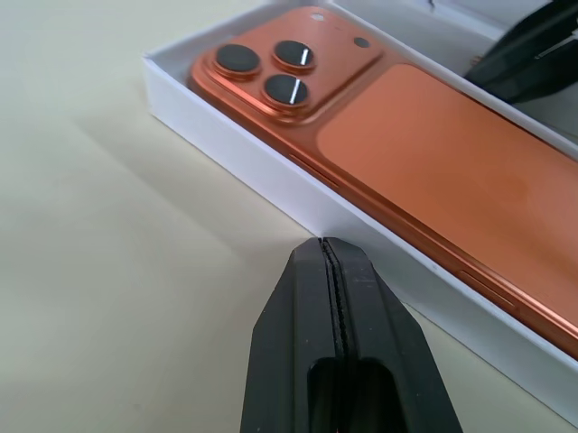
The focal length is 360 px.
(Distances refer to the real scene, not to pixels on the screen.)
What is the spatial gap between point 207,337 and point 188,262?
0.021 meters

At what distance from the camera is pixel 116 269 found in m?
0.090

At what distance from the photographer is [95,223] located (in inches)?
3.75

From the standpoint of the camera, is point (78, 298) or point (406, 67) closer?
point (78, 298)

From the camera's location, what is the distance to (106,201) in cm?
9.9

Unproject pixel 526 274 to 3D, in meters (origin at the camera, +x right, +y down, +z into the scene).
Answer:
(0.059, 0.014, 0.087)

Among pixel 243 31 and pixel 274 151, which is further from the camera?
pixel 243 31

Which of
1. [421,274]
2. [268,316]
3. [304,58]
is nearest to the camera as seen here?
[268,316]

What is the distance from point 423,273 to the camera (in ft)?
0.285

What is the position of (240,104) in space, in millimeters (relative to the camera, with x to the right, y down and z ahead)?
(-14, -32, 101)

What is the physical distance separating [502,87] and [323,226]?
0.109 meters

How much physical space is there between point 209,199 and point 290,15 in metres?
0.077

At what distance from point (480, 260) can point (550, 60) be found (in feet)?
0.338

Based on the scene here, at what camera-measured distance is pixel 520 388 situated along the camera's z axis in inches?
3.70

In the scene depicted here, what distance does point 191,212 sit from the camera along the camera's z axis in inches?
4.08

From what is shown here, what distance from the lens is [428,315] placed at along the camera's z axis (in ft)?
0.317

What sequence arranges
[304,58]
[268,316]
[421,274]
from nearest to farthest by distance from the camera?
[268,316] < [421,274] < [304,58]

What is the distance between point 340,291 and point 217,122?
0.059 m

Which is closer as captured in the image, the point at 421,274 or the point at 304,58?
the point at 421,274

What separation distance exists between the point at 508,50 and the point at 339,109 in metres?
0.089

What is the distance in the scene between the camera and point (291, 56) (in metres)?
0.111

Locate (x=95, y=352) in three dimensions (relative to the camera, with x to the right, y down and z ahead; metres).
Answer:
(-0.043, 0.030, 0.079)

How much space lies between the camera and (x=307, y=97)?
103 mm
